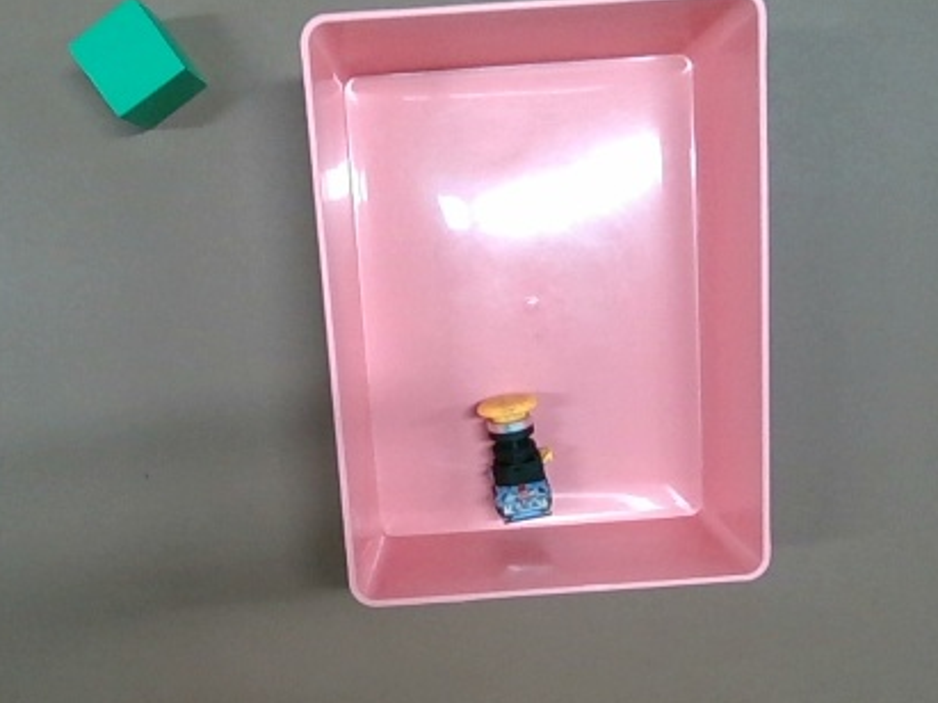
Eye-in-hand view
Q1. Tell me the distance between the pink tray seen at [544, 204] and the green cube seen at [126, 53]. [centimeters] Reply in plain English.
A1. Measured in 3D, the distance from the pink tray seen at [544, 204] to the green cube seen at [126, 53] is 26.2 centimeters.

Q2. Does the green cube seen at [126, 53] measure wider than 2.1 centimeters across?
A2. Yes.

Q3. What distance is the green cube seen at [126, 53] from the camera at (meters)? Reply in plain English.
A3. The estimated depth of the green cube seen at [126, 53] from the camera is 0.501 meters.

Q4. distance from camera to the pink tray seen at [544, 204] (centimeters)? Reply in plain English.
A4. The estimated depth of the pink tray seen at [544, 204] from the camera is 56.3 centimeters.

